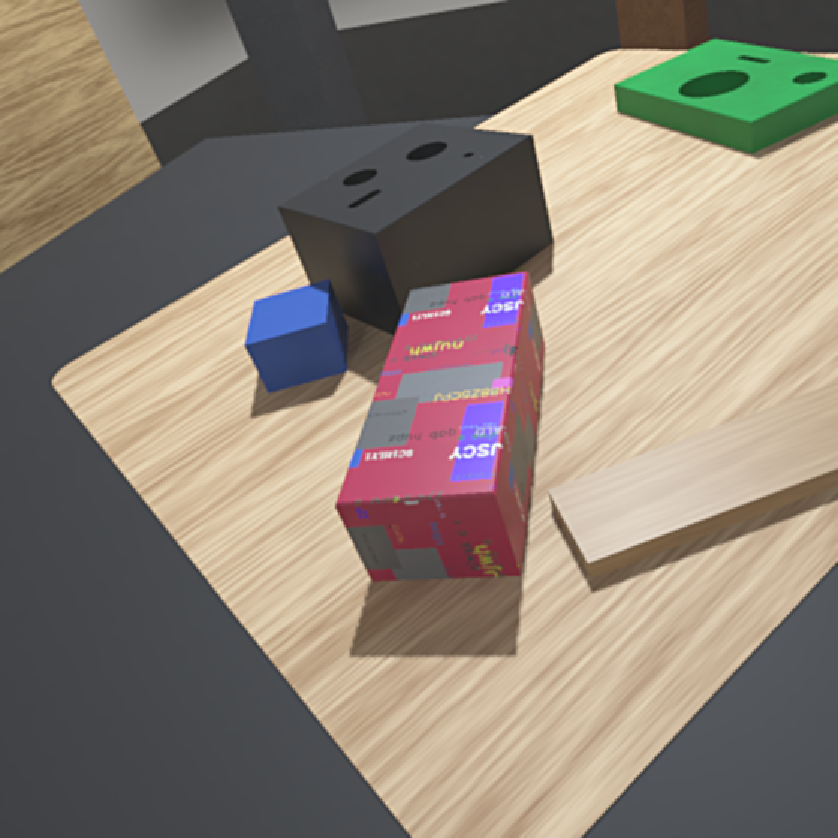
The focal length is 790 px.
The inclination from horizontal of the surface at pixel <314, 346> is 90 degrees.
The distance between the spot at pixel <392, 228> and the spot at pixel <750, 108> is 22.5 centimetres.
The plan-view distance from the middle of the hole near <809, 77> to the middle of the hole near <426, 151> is 21.8 centimetres.
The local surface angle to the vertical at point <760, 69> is 87 degrees.
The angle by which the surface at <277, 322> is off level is 0 degrees.
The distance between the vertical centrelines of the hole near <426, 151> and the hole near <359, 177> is 3.6 centimetres.
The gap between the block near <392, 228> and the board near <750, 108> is 12.1 centimetres.
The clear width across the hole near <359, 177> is 1.9 centimetres.
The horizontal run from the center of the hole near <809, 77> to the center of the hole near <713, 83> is 5.3 centimetres.
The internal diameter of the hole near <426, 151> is 2.2 centimetres.
